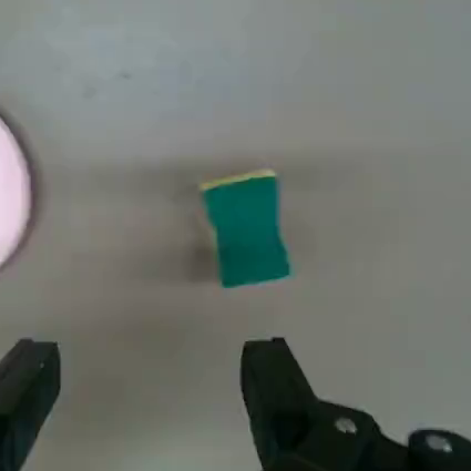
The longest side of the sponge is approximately 102 mm.
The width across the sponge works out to 60 mm.
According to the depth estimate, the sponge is 394 mm from the camera.
